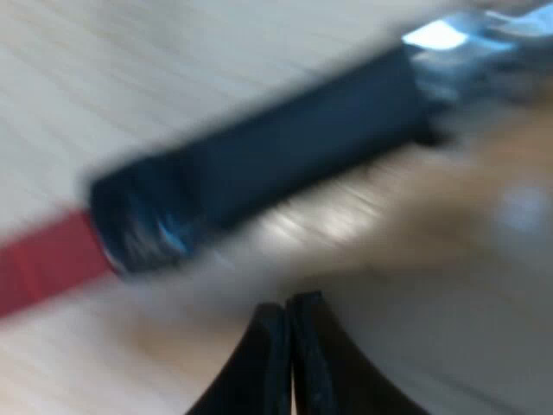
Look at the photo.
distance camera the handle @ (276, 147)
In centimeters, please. 9 cm
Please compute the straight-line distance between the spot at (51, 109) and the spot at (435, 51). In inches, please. 4 in
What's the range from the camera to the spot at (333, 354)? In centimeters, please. 9 cm
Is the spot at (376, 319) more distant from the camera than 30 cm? nope
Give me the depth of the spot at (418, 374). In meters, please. 0.12 m
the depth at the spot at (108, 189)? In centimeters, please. 10 cm
